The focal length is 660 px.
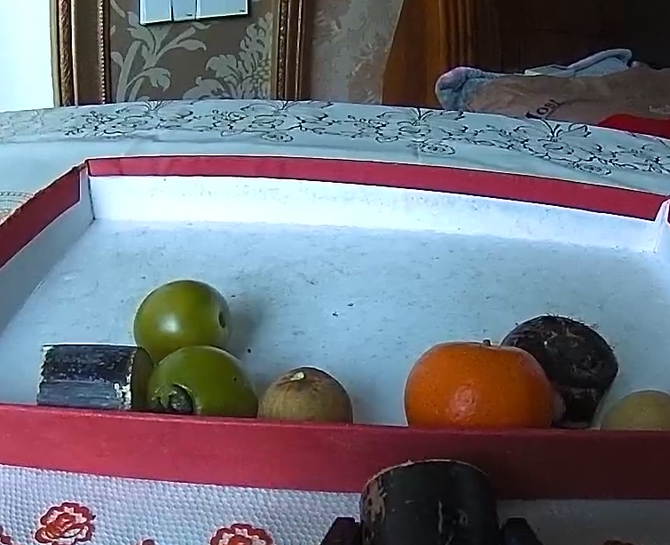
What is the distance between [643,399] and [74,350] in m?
0.171

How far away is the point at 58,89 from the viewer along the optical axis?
2.690ft

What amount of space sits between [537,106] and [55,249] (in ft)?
2.929

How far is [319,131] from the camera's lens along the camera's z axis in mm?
516

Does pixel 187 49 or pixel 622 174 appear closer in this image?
pixel 622 174

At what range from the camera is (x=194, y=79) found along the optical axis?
0.966 metres

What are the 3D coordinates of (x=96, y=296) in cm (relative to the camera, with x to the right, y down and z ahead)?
(-10.4, 0.8, 27.8)

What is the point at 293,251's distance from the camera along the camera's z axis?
315 mm

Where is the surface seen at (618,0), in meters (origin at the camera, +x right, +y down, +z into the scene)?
(0.704, -0.742, 1.532)

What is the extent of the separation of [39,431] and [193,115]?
1.425 ft

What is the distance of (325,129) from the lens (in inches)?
20.69

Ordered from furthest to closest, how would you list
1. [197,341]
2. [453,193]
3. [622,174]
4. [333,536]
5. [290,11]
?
[290,11]
[622,174]
[453,193]
[197,341]
[333,536]

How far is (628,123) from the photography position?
102.3 centimetres

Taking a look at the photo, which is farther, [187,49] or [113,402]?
[187,49]

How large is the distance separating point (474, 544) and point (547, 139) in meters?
0.485

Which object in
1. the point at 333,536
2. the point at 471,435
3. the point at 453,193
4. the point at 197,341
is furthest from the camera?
the point at 453,193

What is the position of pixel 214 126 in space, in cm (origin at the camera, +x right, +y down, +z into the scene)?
(-10.0, -12.0, 53.0)

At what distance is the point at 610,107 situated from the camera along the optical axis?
3.536 feet

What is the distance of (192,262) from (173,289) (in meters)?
0.085

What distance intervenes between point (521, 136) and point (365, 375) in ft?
1.256

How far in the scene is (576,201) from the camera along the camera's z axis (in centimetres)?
32.9

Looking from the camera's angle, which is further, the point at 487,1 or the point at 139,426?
the point at 487,1

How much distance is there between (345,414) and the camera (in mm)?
184
